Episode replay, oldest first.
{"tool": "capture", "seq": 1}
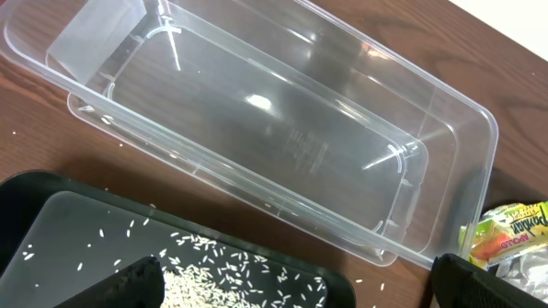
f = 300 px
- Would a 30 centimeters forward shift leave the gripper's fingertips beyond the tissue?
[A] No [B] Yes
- B
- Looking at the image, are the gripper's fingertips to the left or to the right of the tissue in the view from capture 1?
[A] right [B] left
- B
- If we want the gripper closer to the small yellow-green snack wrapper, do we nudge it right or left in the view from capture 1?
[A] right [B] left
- A
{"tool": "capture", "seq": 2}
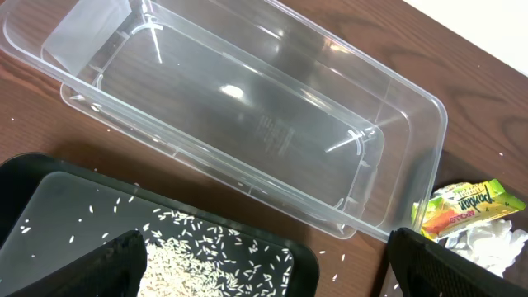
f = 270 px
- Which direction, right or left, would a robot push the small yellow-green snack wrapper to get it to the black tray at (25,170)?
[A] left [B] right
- A
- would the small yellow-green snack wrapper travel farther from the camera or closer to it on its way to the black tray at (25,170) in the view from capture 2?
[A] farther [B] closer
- B
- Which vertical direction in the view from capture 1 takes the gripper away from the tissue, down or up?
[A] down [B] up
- B
